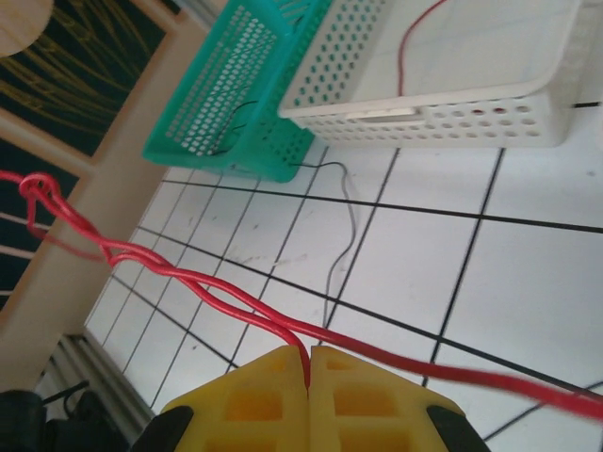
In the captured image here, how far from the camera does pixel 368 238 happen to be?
0.348 metres

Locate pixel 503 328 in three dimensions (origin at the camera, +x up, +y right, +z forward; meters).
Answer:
(-0.066, 0.135, 0.246)

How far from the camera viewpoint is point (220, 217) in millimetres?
531

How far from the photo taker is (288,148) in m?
0.432

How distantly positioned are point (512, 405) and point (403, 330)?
86 mm

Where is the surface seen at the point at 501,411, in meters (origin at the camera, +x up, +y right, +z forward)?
(-0.112, 0.124, 0.227)

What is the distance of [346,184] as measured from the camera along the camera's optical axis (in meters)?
0.399

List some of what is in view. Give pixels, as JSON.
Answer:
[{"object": "thin dark cable", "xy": [350, 213]}, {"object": "red cable", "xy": [198, 280]}, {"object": "small knot", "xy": [38, 193]}]

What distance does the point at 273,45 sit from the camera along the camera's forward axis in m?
0.636

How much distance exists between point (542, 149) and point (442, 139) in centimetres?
7.6

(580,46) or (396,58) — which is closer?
(580,46)

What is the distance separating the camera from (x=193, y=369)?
16.77 inches

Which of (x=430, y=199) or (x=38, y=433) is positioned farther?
(x=38, y=433)

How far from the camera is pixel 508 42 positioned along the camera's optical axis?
0.340 metres

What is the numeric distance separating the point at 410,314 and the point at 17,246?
681 millimetres

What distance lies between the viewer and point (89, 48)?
0.683m

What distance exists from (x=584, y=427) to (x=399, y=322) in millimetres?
125
